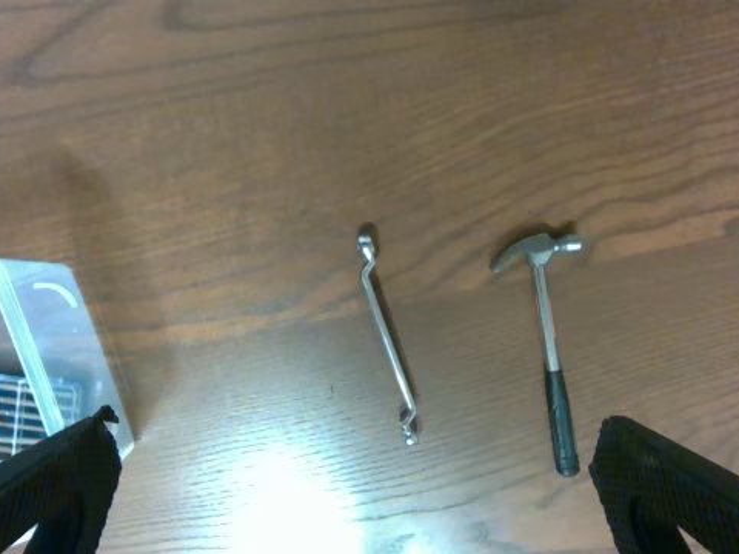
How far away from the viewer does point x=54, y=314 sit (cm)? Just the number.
39.6

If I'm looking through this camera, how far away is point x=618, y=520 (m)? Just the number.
0.089

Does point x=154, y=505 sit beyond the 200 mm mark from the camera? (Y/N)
Y

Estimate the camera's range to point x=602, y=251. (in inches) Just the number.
15.0

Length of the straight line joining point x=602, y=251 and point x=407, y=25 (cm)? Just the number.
22.6

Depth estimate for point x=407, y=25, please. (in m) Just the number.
0.379

